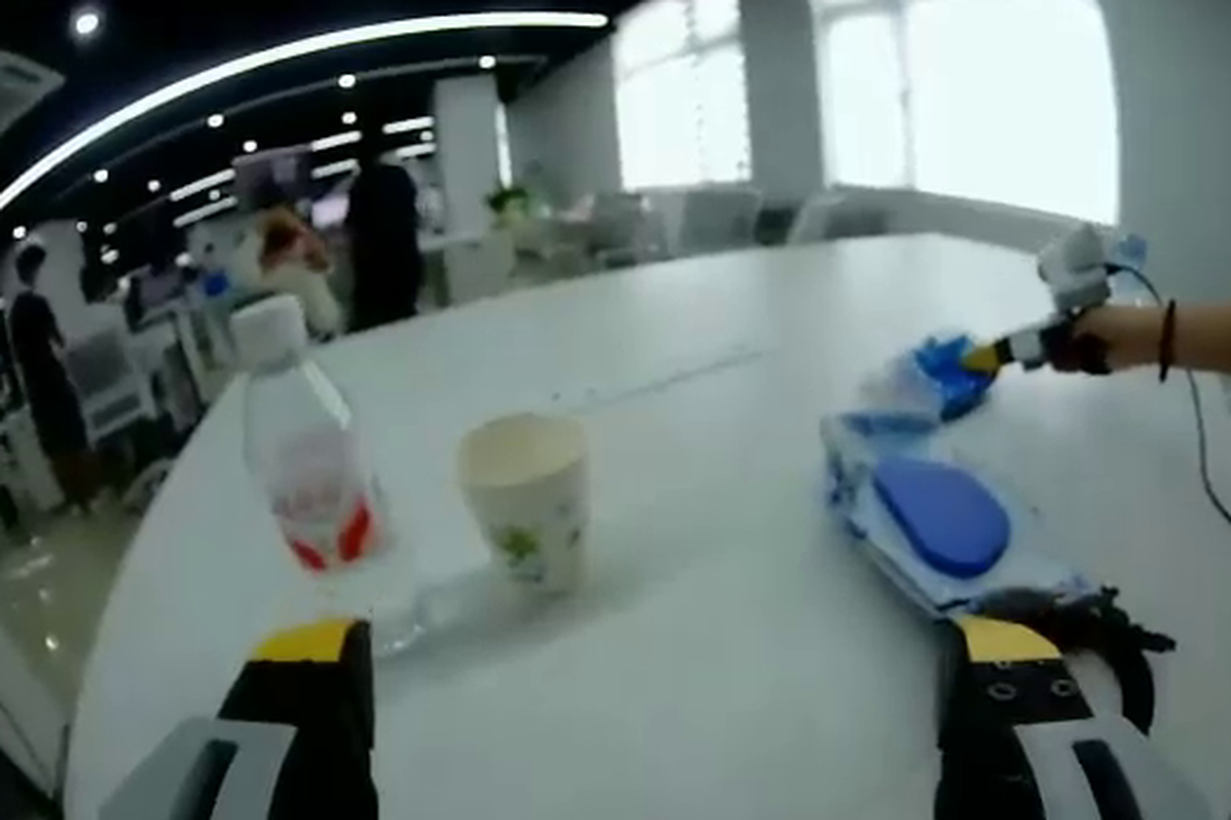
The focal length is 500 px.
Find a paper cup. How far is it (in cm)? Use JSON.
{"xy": [524, 498], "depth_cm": 20.7}
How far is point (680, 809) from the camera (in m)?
0.138
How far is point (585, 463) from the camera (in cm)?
22.9
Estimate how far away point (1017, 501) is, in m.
0.240
